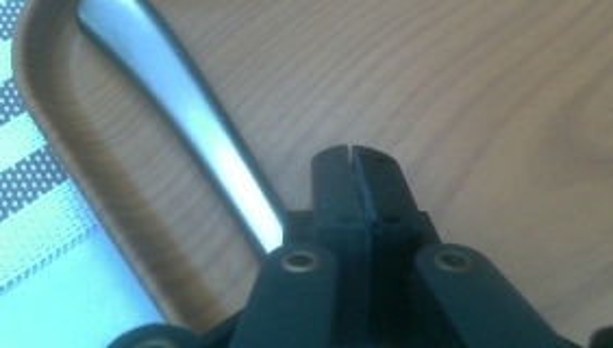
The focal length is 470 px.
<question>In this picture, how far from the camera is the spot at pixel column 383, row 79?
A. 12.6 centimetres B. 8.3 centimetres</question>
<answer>A.</answer>
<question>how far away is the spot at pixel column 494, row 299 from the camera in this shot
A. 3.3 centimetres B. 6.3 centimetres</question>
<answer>B.</answer>
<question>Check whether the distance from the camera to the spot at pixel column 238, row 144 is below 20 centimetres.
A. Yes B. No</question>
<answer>A.</answer>
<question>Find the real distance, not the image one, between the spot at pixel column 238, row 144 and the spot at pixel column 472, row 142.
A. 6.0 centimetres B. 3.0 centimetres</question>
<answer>A.</answer>
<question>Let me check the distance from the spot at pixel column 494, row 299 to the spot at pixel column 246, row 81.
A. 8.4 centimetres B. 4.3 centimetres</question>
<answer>A.</answer>
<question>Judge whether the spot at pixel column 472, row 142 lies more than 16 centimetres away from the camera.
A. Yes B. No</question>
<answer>B.</answer>
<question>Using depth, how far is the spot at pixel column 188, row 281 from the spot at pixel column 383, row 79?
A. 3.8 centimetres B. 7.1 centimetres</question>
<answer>B.</answer>
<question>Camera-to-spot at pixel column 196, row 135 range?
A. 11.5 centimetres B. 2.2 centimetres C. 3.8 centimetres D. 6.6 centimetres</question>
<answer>A.</answer>
